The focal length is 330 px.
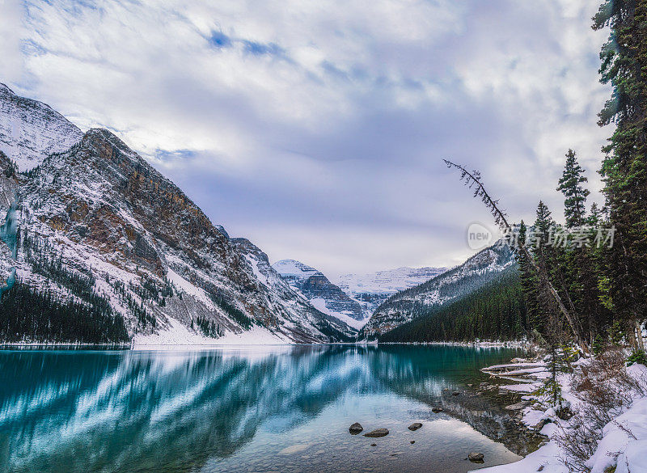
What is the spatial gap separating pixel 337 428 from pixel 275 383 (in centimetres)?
2353

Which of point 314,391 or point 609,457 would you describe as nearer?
point 609,457

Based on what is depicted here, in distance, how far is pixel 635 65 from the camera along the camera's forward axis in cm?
2055

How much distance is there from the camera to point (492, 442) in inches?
605

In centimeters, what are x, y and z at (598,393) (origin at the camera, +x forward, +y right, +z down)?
(986, 815, 464)

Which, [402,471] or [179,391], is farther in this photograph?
[179,391]

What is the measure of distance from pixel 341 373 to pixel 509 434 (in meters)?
39.2

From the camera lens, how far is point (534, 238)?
115 feet

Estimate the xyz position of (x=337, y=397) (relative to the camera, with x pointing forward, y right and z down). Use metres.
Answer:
(31.73, 1.35, 15.33)

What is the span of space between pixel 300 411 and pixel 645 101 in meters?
29.2

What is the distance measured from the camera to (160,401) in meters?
28.8

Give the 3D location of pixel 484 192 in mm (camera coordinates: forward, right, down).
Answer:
(18062, 8702, -2411)

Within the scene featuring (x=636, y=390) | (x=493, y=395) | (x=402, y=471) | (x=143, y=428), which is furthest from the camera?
(x=493, y=395)

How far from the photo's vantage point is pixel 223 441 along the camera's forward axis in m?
18.4

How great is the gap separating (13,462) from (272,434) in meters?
12.0

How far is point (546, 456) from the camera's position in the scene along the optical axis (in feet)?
34.9

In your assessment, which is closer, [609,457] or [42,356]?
[609,457]

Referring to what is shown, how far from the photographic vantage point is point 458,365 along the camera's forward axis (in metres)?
50.6

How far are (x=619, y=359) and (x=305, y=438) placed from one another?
1573 centimetres

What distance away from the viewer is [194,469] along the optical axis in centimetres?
1427

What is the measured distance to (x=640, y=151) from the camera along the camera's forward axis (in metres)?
17.8

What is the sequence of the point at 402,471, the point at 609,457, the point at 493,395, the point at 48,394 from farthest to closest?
1. the point at 48,394
2. the point at 493,395
3. the point at 402,471
4. the point at 609,457

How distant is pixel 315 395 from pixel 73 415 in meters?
19.7
